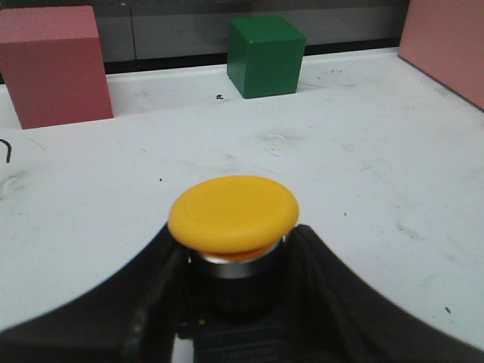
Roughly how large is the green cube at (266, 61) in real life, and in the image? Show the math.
Real span: about 6.6 cm
Endpoints: (266, 17), (266, 95)
Apparent span = 95 - 17 = 78 px
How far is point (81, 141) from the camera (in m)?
0.246
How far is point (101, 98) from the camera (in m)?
0.258
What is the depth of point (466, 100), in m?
0.328
